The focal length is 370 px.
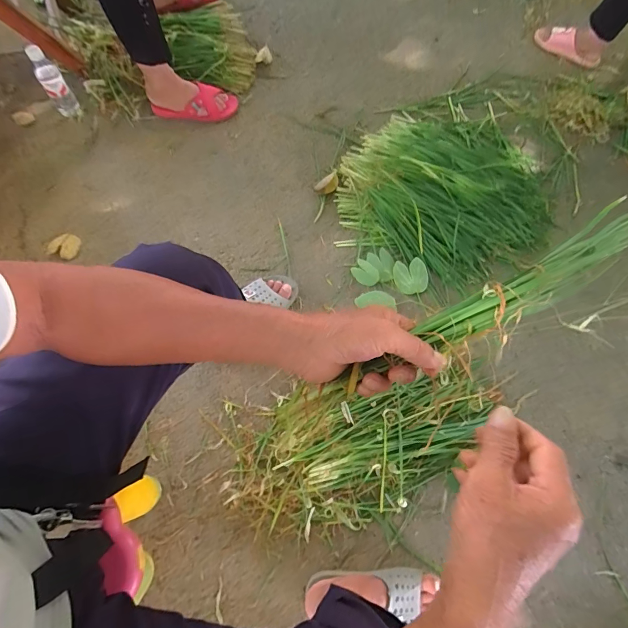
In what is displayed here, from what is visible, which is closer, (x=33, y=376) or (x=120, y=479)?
(x=33, y=376)

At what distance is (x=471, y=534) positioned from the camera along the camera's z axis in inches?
9.53

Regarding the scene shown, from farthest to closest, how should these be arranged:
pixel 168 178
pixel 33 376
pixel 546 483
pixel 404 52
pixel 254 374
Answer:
1. pixel 404 52
2. pixel 168 178
3. pixel 254 374
4. pixel 33 376
5. pixel 546 483

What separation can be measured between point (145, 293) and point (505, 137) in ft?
4.002

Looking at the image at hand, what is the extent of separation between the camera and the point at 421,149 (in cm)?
101.3

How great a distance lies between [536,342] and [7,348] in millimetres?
978

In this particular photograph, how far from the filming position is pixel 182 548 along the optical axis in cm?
71.1

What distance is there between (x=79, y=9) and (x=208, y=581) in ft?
5.154

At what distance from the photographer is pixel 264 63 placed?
3.865 feet

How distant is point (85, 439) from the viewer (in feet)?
1.347

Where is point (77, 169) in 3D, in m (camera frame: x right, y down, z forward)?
(-0.632, -0.388, 1.000)

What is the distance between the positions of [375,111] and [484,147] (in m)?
0.338

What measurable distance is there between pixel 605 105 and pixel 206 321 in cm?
147.5

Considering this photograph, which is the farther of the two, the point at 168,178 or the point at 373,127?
the point at 373,127

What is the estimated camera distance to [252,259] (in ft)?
3.093

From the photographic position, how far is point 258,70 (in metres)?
1.174

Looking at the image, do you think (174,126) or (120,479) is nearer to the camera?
(120,479)

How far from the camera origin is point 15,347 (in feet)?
0.987

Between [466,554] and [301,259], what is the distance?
0.781 meters

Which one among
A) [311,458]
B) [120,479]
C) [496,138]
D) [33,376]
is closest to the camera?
[33,376]

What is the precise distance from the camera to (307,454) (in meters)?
0.754

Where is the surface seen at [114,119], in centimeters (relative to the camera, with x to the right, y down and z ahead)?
(-55.0, -53.8, 103.2)

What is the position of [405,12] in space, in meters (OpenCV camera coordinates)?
(0.328, -1.082, 1.339)
